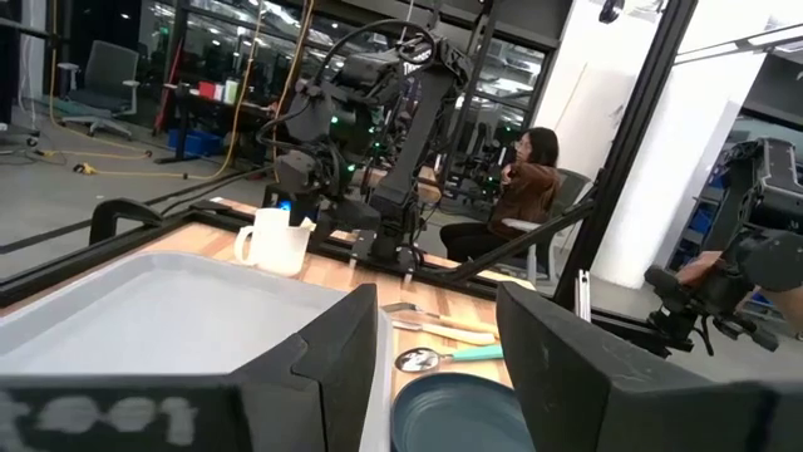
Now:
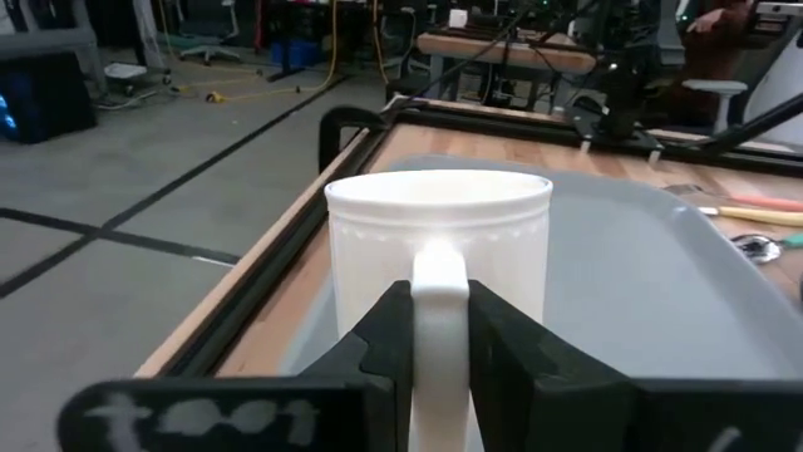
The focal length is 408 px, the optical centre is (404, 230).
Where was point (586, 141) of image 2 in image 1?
[353, 258]
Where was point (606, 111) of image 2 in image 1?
[375, 235]
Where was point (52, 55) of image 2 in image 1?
out of view
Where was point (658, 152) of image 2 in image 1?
[410, 275]
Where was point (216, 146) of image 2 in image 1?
[65, 218]
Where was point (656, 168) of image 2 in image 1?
[404, 288]
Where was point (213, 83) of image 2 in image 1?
[89, 154]
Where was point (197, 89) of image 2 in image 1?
[67, 157]
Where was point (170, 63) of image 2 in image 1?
[45, 126]
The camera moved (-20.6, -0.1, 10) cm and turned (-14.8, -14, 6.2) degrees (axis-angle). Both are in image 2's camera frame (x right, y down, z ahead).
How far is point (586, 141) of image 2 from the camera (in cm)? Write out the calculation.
Match in image 1: (353, 258)
Lens distortion: small
Without the rotation = (353, 258) rotated by (14.8, 14, -6.2) degrees = (451, 151)
Parallax in x = 451 − 586 = -135 px
Pixels from centre = 451 − 404 = 47 px
Depth = (focal length × move right − pixels from centre × move ahead) ÷ parallax = (408 × (-20.6) − 47 × 10) ÷ (-135) = (-8404.8 − 470) ÷ (-135) = -8874.8 ÷ (-135) = 65.7 cm
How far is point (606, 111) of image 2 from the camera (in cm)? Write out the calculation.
Match in image 1: (375, 235)
Lens distortion: small
Without the rotation = (375, 235) rotated by (14.8, 14, -6.2) degrees = (471, 124)
Parallax in x = 471 − 606 = -135 px
Pixels from centre = 471 − 404 = 67 px
Depth = (focal length × move right − pixels from centre × move ahead) ÷ parallax = (408 × (-20.6) − 67 × 10) ÷ (-135) = (-8404.8 − 670) ÷ (-135) = -9074.8 ÷ (-135) = 67.2 cm
